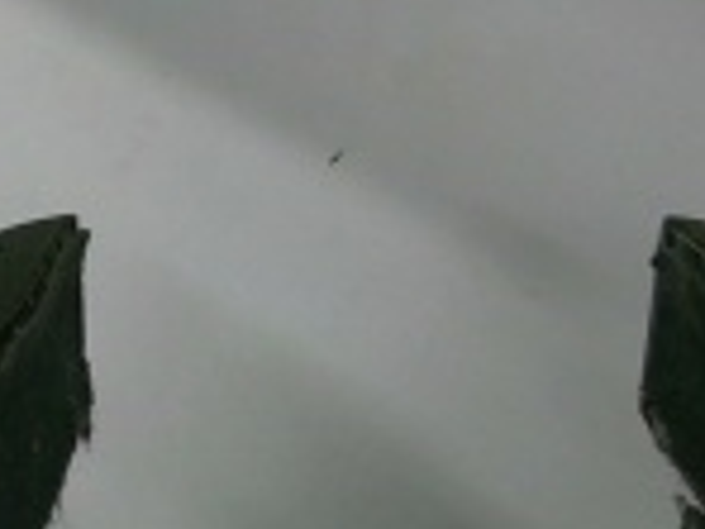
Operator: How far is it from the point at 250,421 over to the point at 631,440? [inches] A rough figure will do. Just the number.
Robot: 2
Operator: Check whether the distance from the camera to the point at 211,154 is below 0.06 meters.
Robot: No
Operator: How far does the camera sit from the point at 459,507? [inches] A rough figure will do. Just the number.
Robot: 5
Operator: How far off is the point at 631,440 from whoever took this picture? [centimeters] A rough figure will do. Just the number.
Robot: 14
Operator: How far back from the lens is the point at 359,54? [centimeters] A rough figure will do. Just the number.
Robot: 16
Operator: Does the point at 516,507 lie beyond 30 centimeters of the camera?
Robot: No
